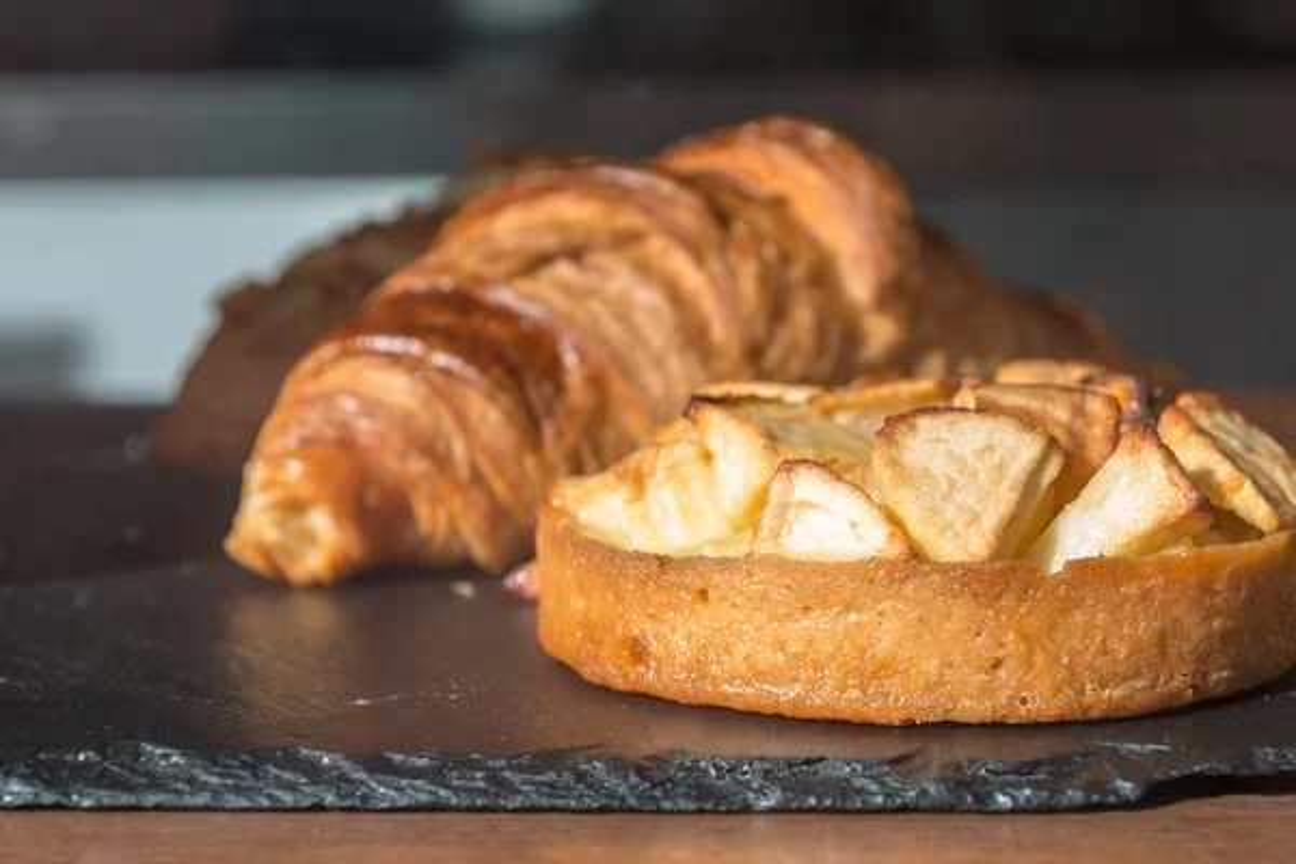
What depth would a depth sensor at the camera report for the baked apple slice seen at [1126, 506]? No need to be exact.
approx. 0.39 m

